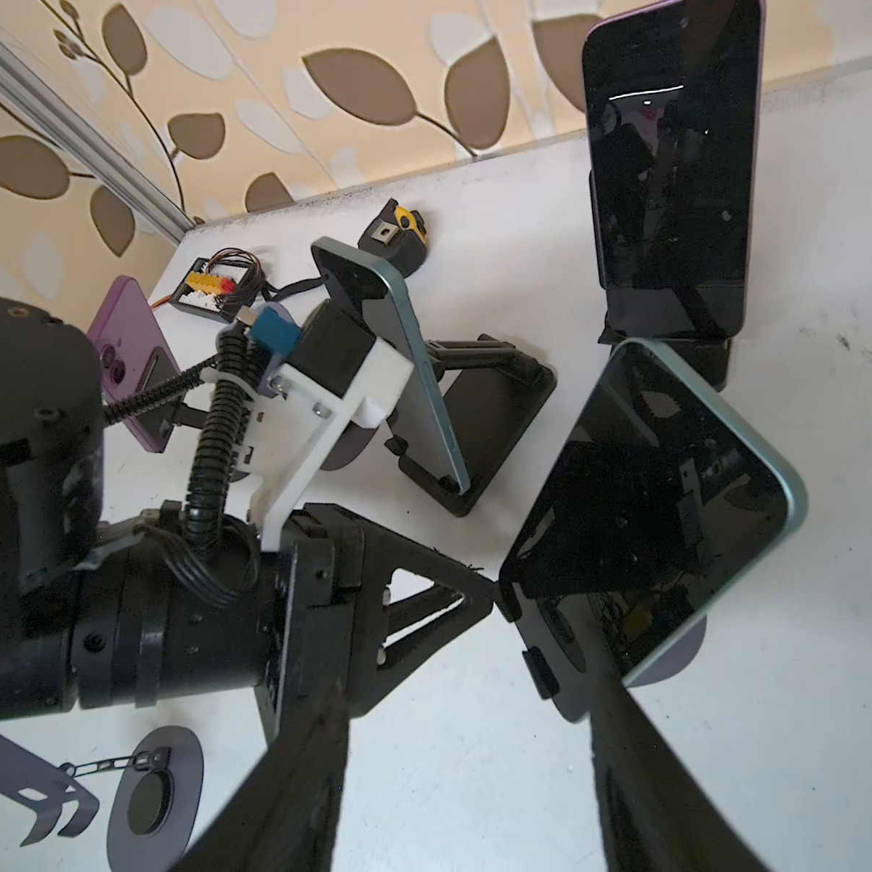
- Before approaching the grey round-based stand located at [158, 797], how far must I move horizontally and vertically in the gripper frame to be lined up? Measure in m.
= left: 0.206, then down: 0.268
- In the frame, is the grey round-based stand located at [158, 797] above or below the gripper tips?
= below
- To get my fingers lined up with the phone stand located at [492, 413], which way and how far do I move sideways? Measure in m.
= right: 0.020
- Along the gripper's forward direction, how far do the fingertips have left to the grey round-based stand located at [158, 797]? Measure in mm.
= 126
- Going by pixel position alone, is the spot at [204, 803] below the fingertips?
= yes
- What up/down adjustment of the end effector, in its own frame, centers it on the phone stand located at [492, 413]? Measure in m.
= down: 0.062
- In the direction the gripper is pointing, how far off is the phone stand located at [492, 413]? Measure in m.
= 0.249
